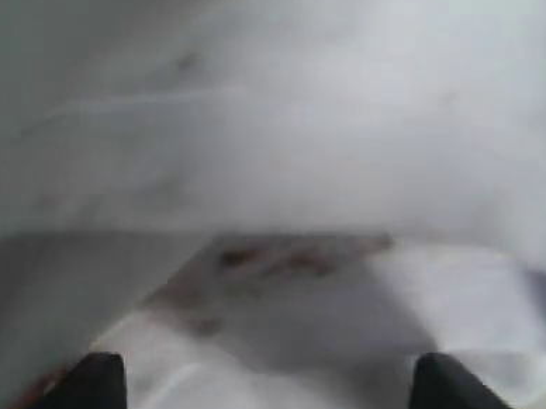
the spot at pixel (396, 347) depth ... 122 mm
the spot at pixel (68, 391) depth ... 98 mm
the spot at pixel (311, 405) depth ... 127 mm
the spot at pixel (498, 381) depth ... 126 mm
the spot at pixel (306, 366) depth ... 123 mm
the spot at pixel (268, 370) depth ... 124 mm
